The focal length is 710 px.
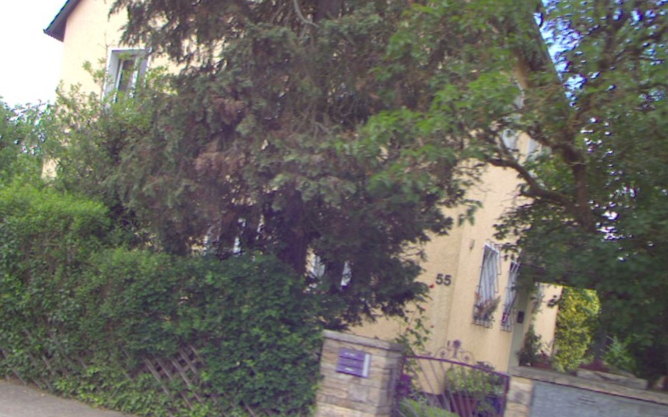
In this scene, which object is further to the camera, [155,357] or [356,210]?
[155,357]

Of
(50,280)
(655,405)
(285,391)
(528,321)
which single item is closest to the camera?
(655,405)

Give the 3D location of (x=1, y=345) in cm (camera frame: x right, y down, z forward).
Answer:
(-378, 148, 782)

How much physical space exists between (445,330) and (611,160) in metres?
4.93

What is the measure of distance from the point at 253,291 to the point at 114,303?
1696 millimetres

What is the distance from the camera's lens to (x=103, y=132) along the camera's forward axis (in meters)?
8.61

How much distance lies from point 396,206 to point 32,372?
4.68 meters

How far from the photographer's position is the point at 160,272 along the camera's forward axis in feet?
23.1

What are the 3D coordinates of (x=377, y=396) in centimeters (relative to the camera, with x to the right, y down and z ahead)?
(38, 158, 613)

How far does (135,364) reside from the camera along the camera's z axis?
7076 millimetres

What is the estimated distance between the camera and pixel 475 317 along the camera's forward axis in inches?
477

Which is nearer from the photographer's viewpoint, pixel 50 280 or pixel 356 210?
pixel 356 210

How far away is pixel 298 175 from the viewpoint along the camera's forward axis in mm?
5918

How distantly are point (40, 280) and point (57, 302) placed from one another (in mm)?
303

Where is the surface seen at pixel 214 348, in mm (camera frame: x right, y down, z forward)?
(-1165, 1306, 6787)

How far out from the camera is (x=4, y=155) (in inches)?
344

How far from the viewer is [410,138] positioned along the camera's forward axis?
5.86 m

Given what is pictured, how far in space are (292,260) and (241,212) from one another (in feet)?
2.71

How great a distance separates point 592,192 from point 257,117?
11.5 ft

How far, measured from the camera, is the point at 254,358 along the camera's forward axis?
6.62 m

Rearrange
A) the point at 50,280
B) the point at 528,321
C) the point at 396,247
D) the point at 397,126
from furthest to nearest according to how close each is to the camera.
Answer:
the point at 528,321
the point at 50,280
the point at 396,247
the point at 397,126

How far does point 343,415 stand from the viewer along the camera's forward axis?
6205 millimetres

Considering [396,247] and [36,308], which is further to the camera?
[36,308]
